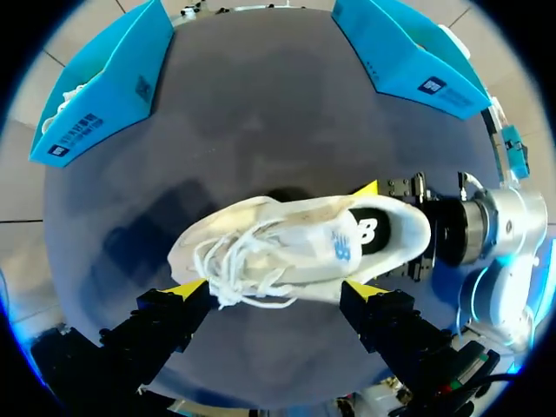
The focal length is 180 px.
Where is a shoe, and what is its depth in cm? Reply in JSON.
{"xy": [263, 247], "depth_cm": 15.6}
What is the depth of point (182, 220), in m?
0.234
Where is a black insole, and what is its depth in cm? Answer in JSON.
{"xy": [373, 221], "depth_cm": 20.6}
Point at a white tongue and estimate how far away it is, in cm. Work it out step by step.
Pixel: (321, 251)
Opposite edges: (245, 262), (360, 241)
Size in pixels = sqrt((360 - 245)^2 + (262 - 241)^2) = 117 px
Real size: about 10.2 cm
Depth = focal length * real size / size in pixels = 180 * 10.2 / 117 = 15.7 cm
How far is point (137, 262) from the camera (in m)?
0.229
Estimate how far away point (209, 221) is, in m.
0.185
